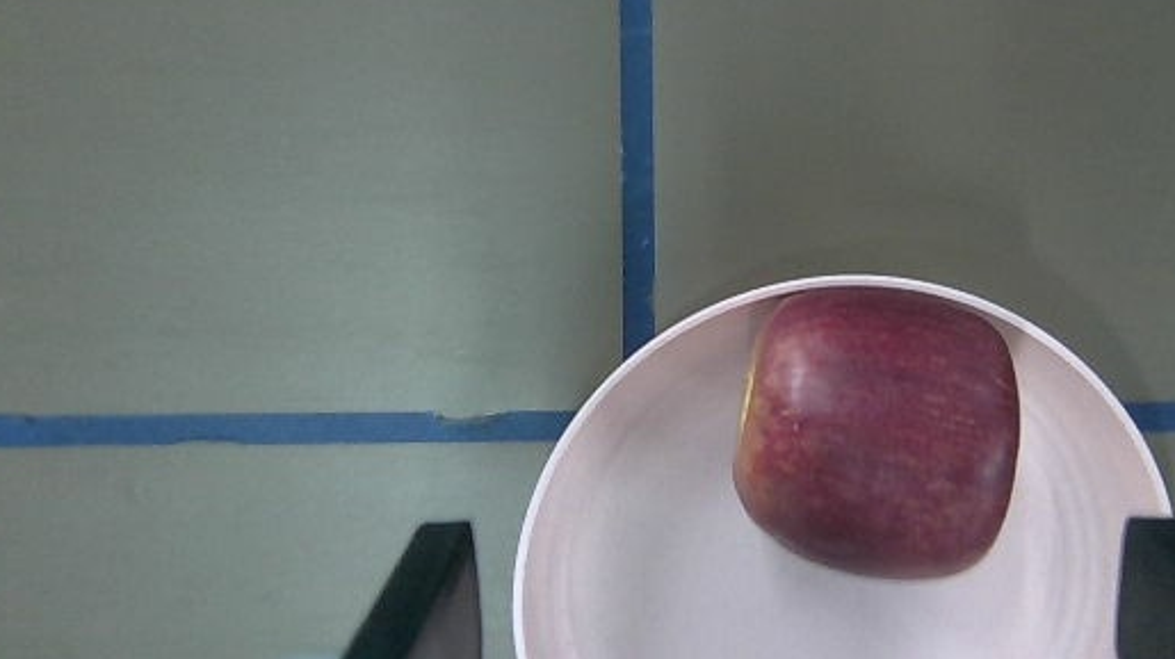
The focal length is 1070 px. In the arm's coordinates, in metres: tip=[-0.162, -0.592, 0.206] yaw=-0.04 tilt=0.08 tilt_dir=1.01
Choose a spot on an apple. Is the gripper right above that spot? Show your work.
Apple: pixel (879, 413)
Spot straight below the gripper: (756, 389)
Offset right in the image ≈ 0.029 m
Offset up in the image ≈ -0.003 m
Image right, in the arm's axes = (cos(yaw), sin(yaw)) = (cos(-0.04), sin(-0.04)) = (0.999, -0.040)
Image up, in the arm's axes = (-sin(yaw), cos(yaw)) = (0.040, 0.999)
Move = offset right × image right + offset up × image up = 0.029 × (0.999, -0.040) + (-0.003) × (0.040, 0.999) = (0.029, -0.004) m
New position = tip + move = (-0.162, -0.592) + (0.029, -0.004) = (-0.133, -0.596) m
Distance to move = √(0.029² + (-0.004)²) = 0.029 m
Lined up (within 0.02 m)? 0.029 ≥ 0.02, so no
